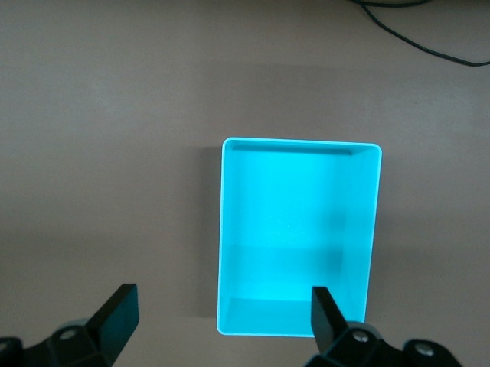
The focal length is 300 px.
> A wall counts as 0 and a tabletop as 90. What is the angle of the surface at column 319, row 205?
89°
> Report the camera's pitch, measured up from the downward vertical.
6°
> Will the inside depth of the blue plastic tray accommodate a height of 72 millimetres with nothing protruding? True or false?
true
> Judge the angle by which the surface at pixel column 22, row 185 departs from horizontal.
0°
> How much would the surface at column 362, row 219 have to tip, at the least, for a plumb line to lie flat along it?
0°
